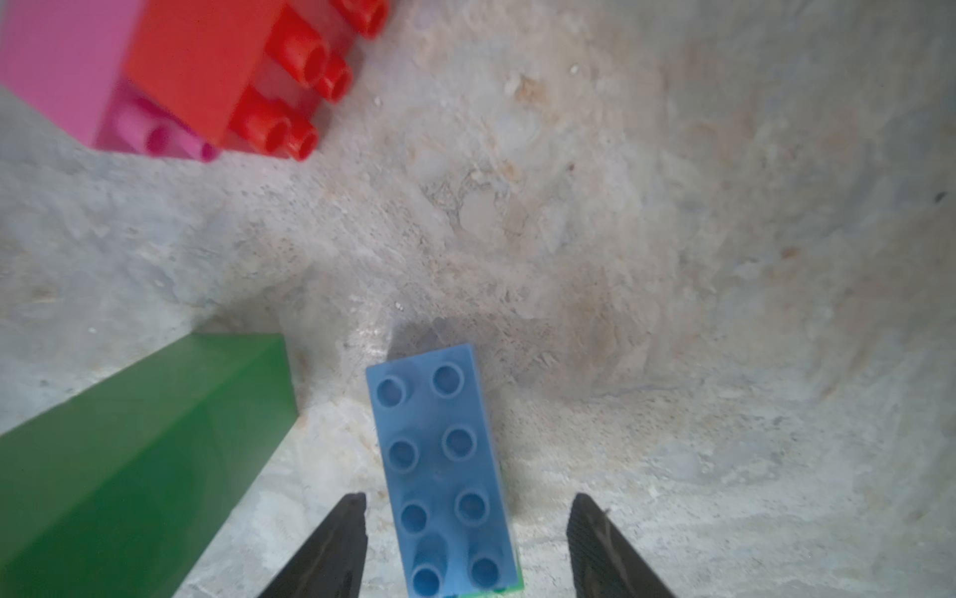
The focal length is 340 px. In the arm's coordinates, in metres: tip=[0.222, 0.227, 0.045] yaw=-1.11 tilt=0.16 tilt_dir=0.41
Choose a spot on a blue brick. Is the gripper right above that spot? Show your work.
Blue brick: pixel (440, 455)
Where the gripper would land: (467, 506)
Gap right in the image ≈ -0.008 m
Gap up in the image ≈ 0.014 m
Image right, in the arm's axes = (cos(yaw), sin(yaw)) = (cos(-1.11), sin(-1.11)) = (0.445, -0.896)
Image up, in the arm's axes = (-sin(yaw), cos(yaw)) = (0.896, 0.445)
Move = gap right · image right + gap up · image up = -0.008 · (0.445, -0.896) + 0.014 · (0.896, 0.445) = (0.009, 0.013) m
New position = tip + move = (0.222, 0.227) + (0.009, 0.013) = (0.231, 0.240) m
Length of the move = √(0.009² + 0.013²) = 0.016 m
Lined up (within 0.02 m)? 0.016 < 0.02, so yes
